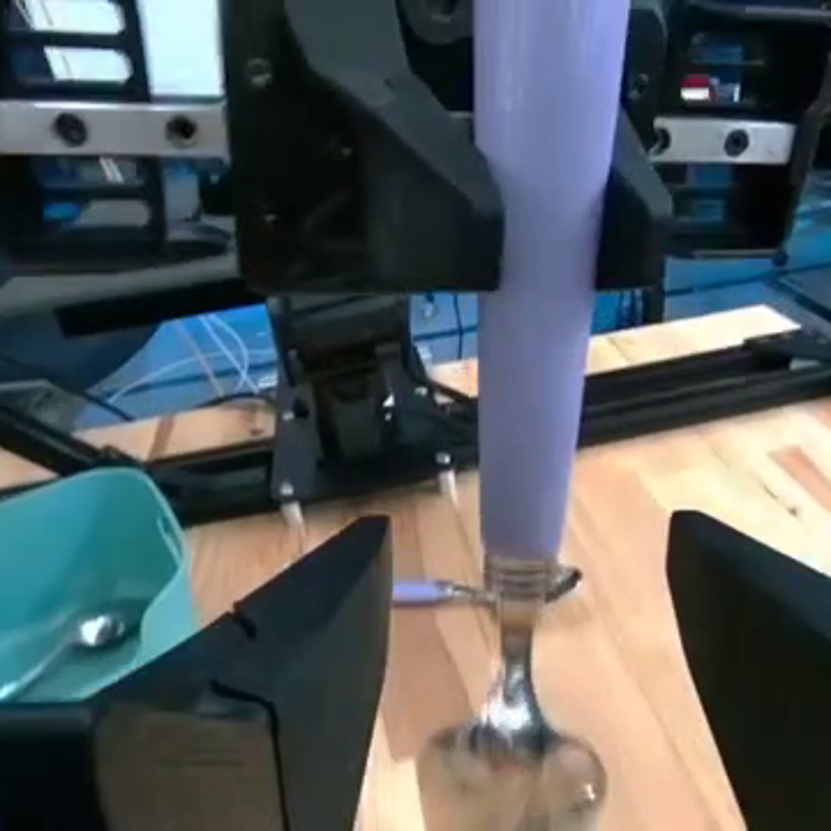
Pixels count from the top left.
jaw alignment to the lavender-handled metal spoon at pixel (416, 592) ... Left by 3.8 centimeters; down by 18.5 centimeters
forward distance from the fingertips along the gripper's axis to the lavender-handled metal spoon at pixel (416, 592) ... 26.4 centimeters
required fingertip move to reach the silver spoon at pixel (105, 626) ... Left by 21.3 centimeters; down by 20.3 centimeters; forward by 25.4 centimeters
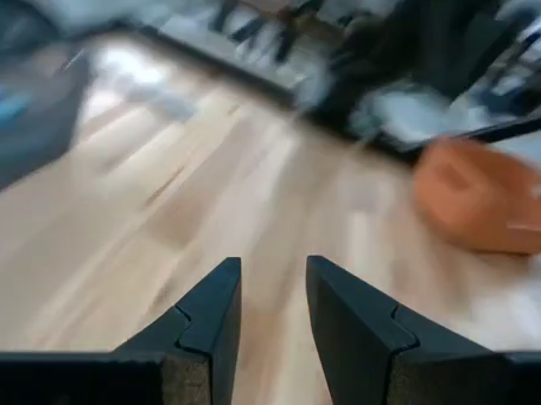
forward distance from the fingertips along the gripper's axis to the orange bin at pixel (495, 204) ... 27.7 centimeters
